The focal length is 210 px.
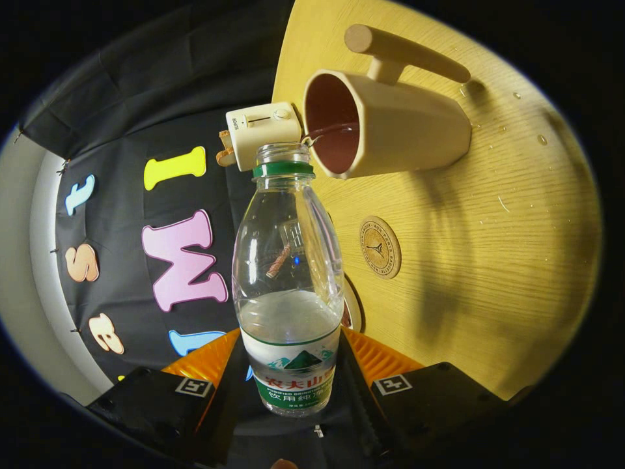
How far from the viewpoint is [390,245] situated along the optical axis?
11.44 inches

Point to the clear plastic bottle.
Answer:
(288, 273)

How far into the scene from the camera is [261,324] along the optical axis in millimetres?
92

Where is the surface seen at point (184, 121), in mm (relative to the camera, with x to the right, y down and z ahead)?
(-601, -643, 757)

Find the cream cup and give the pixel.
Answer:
(394, 124)

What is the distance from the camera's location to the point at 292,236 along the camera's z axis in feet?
0.31

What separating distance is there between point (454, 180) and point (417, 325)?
227 millimetres

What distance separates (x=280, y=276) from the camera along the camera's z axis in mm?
93

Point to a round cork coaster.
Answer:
(379, 248)

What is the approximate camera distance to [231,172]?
72.5 cm

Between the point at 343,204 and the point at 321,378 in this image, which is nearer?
the point at 321,378

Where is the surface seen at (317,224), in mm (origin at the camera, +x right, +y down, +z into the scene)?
(2, -6, 101)

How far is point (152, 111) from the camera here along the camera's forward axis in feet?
2.12

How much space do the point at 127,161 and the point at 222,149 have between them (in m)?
0.51

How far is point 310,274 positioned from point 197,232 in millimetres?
682

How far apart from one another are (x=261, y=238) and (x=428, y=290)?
23.4 centimetres

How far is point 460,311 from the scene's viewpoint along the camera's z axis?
179 mm

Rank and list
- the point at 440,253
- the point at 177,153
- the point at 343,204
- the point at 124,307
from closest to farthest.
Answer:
the point at 440,253, the point at 343,204, the point at 124,307, the point at 177,153

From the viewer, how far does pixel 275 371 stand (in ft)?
0.30

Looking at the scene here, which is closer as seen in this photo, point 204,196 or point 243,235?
point 243,235

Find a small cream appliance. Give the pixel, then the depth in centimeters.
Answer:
[262, 132], 39.3 centimeters
